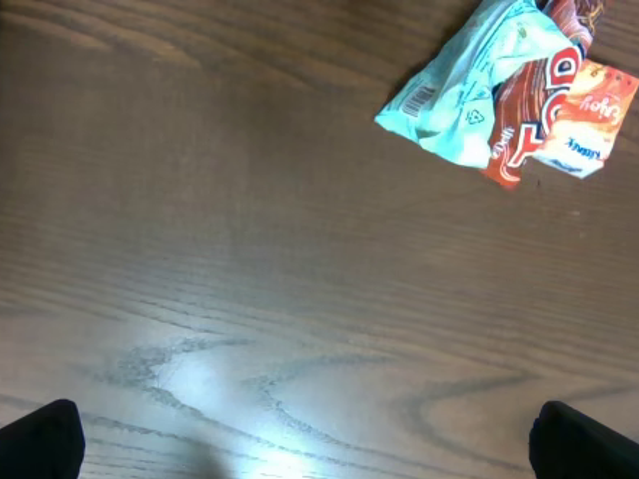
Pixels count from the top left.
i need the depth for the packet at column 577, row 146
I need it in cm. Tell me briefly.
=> The packet at column 577, row 146 has a depth from the camera of 31.4 centimeters.
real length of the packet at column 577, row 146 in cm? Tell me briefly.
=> At full length, the packet at column 577, row 146 measures close to 7.1 centimeters.
